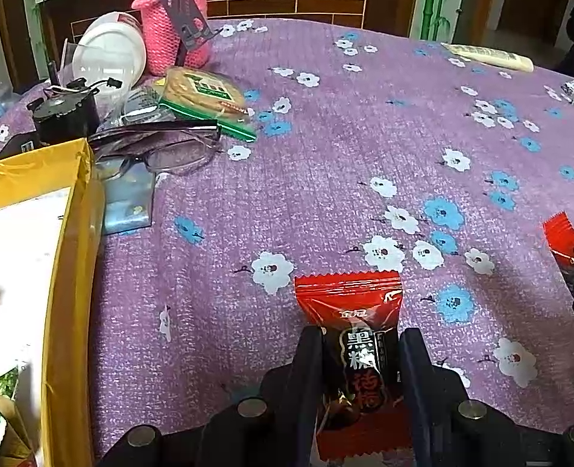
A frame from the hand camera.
- Is the point at (85, 122) less than 13 cm from the camera?
- no
- How far does the camera sit from the point at (170, 323)? A rough figure will do.
- about 18 cm
- Can you estimate how far the point at (239, 149) is from the point at (309, 393)? A rough figure will do.
- about 22 cm
- Range to the point at (357, 206)? A rough figure will do.
- about 23 cm
